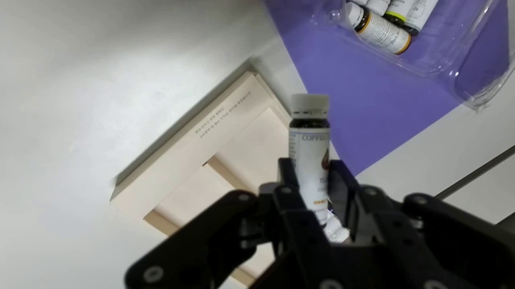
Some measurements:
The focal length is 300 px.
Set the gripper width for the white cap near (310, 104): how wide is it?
0.5 in
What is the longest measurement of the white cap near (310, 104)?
0.8 in
